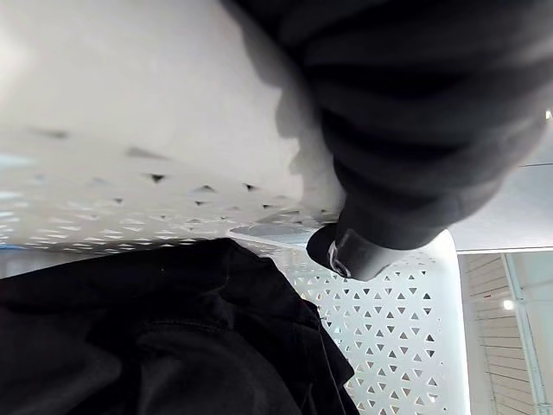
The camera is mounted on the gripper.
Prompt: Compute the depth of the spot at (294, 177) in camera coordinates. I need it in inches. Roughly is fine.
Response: 3in

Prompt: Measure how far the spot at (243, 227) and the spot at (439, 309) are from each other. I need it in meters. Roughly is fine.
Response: 0.19m

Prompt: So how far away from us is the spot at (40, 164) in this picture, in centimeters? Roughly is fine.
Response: 5cm

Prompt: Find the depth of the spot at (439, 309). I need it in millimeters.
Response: 218mm

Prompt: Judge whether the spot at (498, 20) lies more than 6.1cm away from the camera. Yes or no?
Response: no

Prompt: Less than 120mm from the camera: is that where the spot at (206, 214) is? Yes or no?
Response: yes

